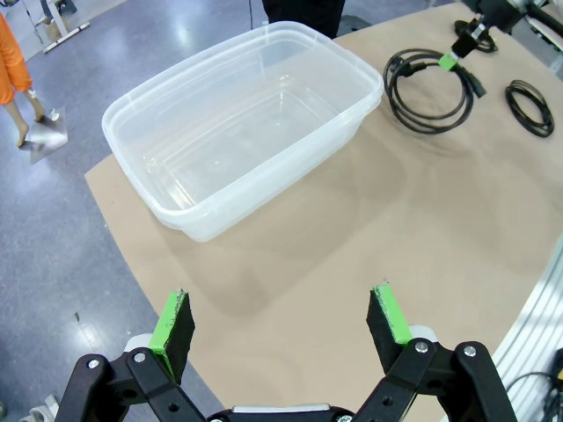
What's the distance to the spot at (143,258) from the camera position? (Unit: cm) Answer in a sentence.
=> The spot at (143,258) sits about 38.9 cm away.
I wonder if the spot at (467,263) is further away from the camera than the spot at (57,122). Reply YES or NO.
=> NO
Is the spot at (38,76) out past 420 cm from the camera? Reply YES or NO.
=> NO
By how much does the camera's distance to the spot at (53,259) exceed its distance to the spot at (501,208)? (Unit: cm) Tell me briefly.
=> Just about 84.4 cm.
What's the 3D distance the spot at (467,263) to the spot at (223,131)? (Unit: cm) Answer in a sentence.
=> They're about 41.2 cm apart.
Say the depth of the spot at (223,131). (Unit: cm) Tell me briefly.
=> About 47.1 cm.
